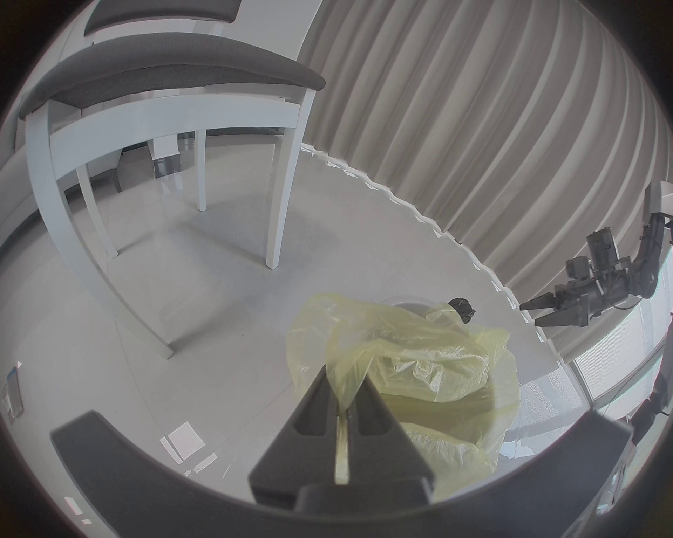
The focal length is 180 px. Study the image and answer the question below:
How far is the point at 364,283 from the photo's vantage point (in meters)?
0.577

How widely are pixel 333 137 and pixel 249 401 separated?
5.567 ft

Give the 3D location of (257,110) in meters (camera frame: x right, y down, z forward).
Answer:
(-0.100, -0.202, 0.172)

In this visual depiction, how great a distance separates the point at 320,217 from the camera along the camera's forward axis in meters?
0.753

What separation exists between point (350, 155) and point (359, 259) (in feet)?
3.617

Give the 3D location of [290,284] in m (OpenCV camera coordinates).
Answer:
(-0.123, 0.042, 0.479)

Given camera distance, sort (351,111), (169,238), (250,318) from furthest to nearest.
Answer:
(351,111) > (169,238) > (250,318)

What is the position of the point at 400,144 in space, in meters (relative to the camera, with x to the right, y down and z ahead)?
(0.445, -0.864, 1.060)

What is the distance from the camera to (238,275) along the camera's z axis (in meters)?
0.441

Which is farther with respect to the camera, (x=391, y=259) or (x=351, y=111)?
(x=351, y=111)

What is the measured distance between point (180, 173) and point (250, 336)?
0.904 m

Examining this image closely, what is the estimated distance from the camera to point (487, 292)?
2.838 ft

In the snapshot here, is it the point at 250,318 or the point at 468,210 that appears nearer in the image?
the point at 250,318

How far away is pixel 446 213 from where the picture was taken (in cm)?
109.1

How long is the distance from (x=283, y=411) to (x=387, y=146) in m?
1.470

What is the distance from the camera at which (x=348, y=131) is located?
1.234 m

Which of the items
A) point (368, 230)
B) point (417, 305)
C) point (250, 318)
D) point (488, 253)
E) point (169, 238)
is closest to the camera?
point (417, 305)

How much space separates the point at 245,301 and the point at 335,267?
291 mm

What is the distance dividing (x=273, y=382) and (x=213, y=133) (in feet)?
6.108

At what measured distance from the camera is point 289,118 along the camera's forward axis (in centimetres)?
22.5

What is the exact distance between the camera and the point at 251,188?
0.739m

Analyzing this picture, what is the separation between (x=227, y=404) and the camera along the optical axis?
9.90 inches

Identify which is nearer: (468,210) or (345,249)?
(345,249)
